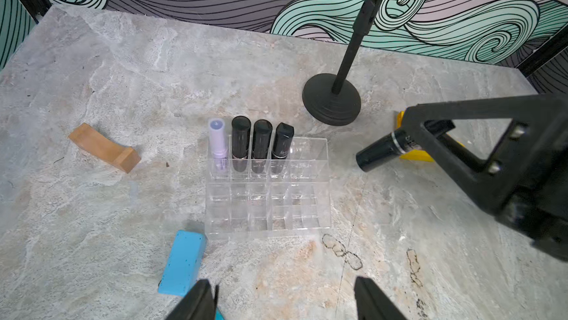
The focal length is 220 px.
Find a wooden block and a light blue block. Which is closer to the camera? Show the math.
Wooden block: pixel (121, 157), depth ≈ 27.4 cm
Light blue block: pixel (178, 281), depth ≈ 21.8 cm
Compare the depths: 21.8 < 27.4
Closer: light blue block
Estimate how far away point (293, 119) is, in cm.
38.5
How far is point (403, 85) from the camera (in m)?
0.488
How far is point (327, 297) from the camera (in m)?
0.263
